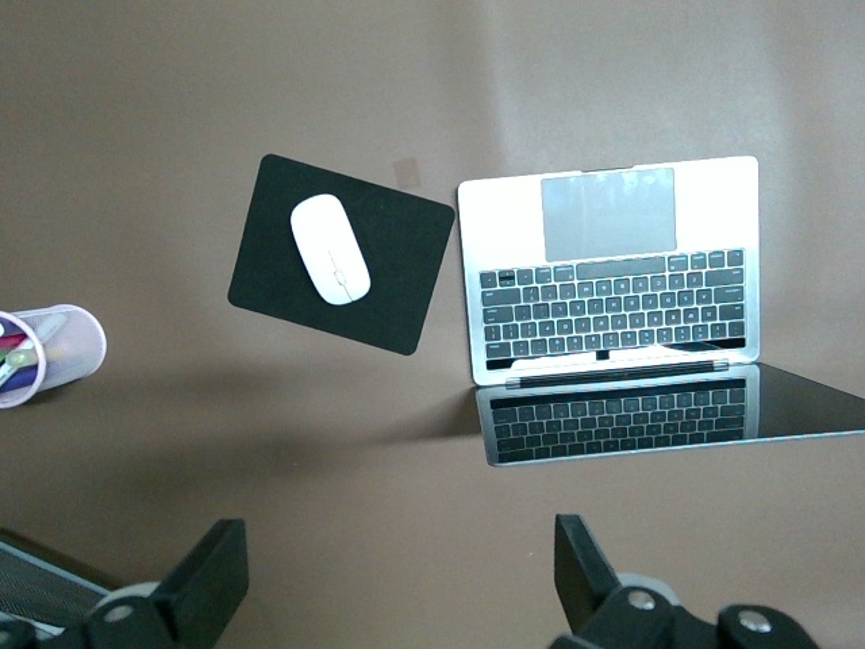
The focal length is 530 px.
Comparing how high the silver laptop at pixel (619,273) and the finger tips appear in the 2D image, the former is higher.
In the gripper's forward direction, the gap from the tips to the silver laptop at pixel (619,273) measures 0.38 m.
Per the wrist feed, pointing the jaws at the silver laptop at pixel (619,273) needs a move up.
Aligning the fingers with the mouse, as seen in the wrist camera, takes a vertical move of 0.12 m up.
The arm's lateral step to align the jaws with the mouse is 0.10 m left.
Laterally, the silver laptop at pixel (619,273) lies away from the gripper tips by 0.20 m right.
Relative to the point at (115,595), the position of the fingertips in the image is higher.
